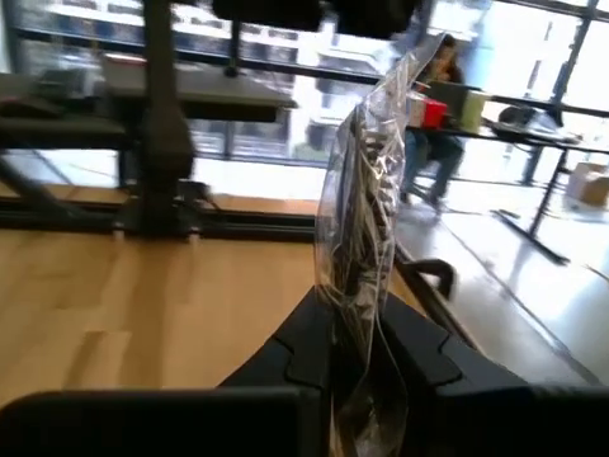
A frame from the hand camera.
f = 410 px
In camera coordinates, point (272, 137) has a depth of 144.0 inches.
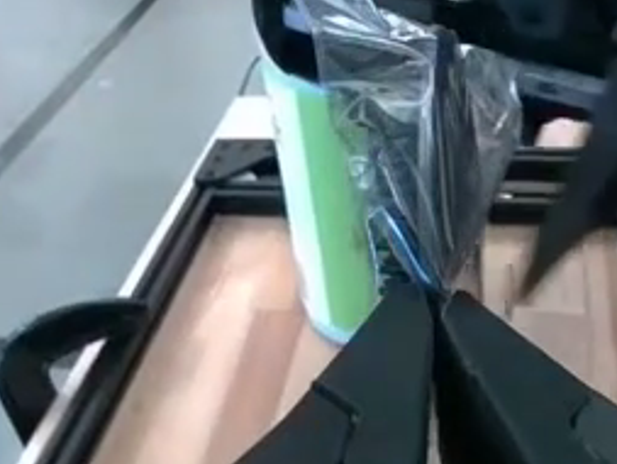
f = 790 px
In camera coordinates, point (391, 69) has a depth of 4.9 inches.
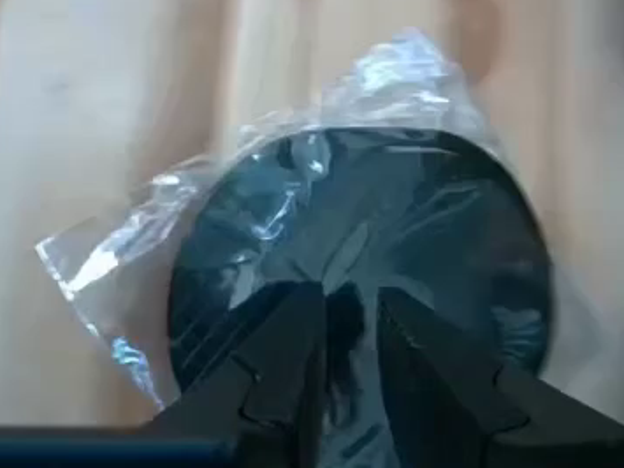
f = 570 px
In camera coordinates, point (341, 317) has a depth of 4.6 inches.
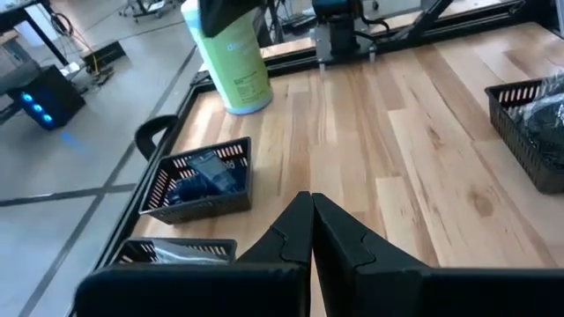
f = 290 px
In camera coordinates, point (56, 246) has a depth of 67.5 inches.
